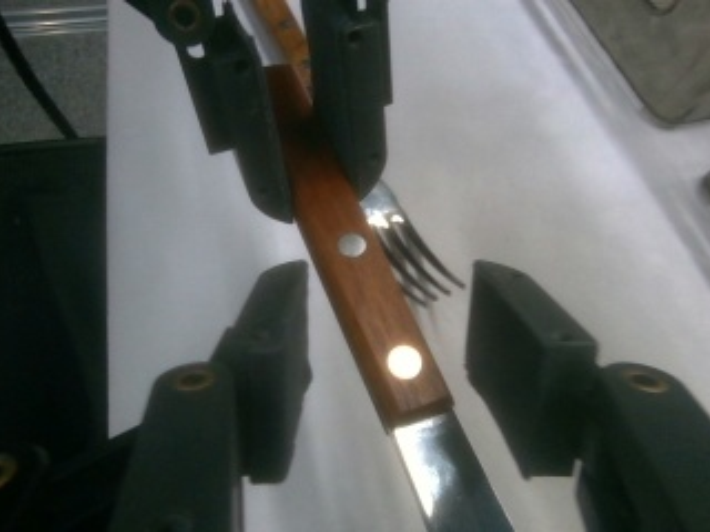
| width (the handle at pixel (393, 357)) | 1.3 centimeters |
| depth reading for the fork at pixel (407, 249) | 17.7 centimeters |
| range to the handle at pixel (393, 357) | 8.9 centimeters |
